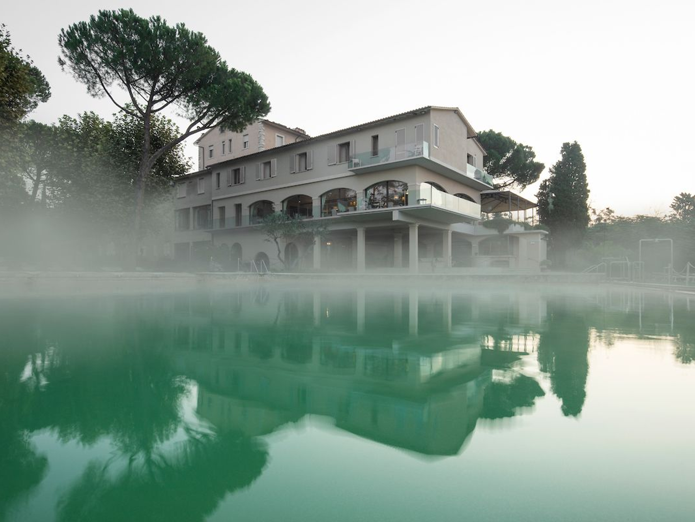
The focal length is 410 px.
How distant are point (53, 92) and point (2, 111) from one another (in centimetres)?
1522

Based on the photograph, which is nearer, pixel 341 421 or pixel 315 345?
pixel 341 421

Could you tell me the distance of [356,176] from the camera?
2733 cm

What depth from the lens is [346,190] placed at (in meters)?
28.8

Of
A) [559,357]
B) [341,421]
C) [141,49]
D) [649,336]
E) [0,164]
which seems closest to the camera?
[341,421]

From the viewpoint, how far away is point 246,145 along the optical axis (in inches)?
1457

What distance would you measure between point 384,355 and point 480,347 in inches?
49.8

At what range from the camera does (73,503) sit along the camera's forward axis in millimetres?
1682

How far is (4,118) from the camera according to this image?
1317 cm

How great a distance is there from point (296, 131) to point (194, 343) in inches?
1402

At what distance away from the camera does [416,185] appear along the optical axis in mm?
24625

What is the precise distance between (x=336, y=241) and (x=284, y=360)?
90.1 feet

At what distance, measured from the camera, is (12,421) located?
2.53 m

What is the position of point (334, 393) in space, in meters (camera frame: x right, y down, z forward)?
(-0.10, 1.03, 3.16)

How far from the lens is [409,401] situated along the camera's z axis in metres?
2.94

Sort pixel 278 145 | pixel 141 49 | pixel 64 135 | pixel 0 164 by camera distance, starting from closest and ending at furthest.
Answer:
pixel 0 164, pixel 141 49, pixel 64 135, pixel 278 145

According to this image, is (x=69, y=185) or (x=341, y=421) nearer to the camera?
(x=341, y=421)

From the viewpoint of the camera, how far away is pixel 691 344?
5.24 meters

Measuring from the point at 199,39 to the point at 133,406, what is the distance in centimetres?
2413

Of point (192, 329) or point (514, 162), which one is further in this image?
point (514, 162)

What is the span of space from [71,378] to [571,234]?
41858 mm

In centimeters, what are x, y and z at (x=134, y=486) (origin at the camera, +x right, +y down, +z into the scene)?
(-95, 101, 182)

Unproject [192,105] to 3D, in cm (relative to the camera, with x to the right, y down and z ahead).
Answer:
(-902, -902, 2359)
